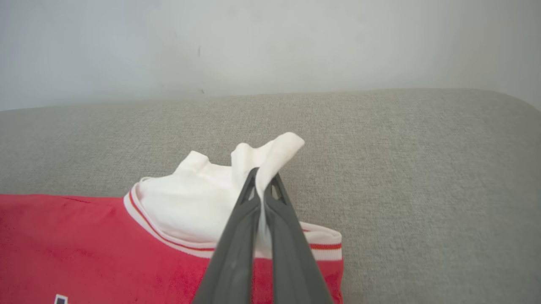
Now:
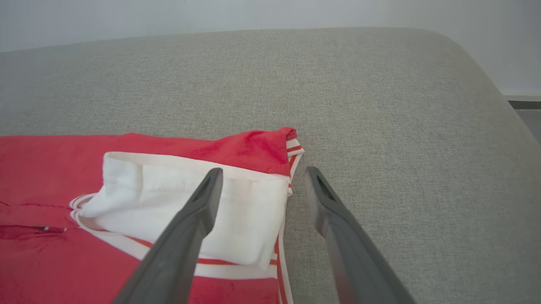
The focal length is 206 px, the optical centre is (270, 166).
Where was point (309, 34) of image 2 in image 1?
[351, 108]
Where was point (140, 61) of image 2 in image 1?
[140, 149]
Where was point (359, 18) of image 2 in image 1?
[402, 68]
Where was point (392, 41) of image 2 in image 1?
[466, 119]
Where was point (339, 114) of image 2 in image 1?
[418, 269]
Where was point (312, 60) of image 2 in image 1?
[363, 157]
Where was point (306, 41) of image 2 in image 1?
[350, 121]
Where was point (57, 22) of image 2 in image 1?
[71, 77]
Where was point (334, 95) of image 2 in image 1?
[406, 228]
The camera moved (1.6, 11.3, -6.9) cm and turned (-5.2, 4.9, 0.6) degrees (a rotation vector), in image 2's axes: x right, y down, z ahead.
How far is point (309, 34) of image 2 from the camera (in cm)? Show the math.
Same point in image 1: (351, 108)
Lens distortion: small
With the camera's turn undone = (351, 108) rotated by (5.2, -4.9, -0.6) degrees = (333, 89)
Shift in y = 89 − 34 = 55 px
Pixels from centre = 89 − 166 = -77 px
Depth = (focal length × move down − pixels from centre × move ahead) / shift = (206 × 11.3 − (-77) × (-6.9)) / 55 = (2327.8 − 531.3) / 55 = 1796.5 / 55 = 32.7 cm
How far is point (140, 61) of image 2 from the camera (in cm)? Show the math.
Same point in image 1: (140, 149)
Lens distortion: small
With the camera's turn undone = (140, 149) rotated by (5.2, -4.9, -0.6) degrees = (112, 130)
Shift in y = 130 − 61 = 69 px
Pixels from centre = 130 − 166 = -36 px
Depth = (focal length × move down − pixels from centre × move ahead) / shift = (206 × 11.3 − (-36) × (-6.9)) / 69 = (2327.8 − 248.4) / 69 = 2079.4 / 69 = 30.1 cm
